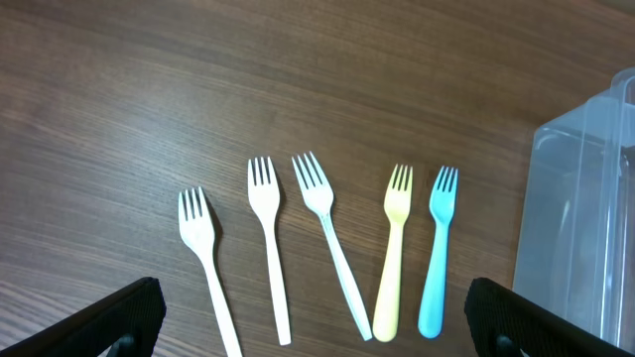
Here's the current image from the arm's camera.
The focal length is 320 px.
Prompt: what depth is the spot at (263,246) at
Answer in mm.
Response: 291

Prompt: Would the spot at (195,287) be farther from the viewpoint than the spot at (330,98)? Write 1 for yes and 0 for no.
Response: 0

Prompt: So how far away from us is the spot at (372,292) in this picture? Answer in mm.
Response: 294

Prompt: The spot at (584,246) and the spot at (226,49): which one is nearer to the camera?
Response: spot at (584,246)

